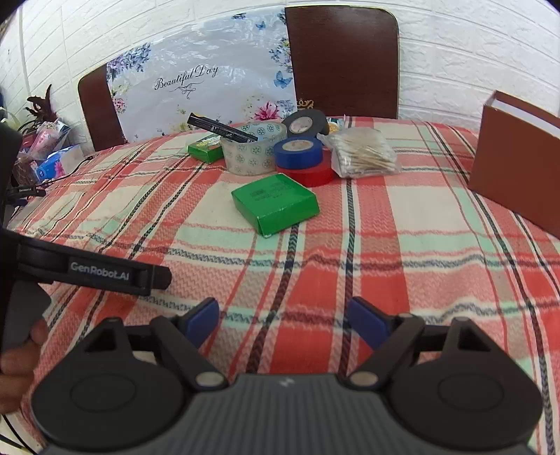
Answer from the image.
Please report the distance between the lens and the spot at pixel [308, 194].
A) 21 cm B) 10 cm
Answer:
A) 21 cm
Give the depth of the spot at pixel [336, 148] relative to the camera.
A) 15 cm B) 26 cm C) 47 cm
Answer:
B) 26 cm
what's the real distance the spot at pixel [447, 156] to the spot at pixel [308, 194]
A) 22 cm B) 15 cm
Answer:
A) 22 cm
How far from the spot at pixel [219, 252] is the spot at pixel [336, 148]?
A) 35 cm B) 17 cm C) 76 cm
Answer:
B) 17 cm
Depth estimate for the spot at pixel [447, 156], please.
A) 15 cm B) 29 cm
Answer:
B) 29 cm
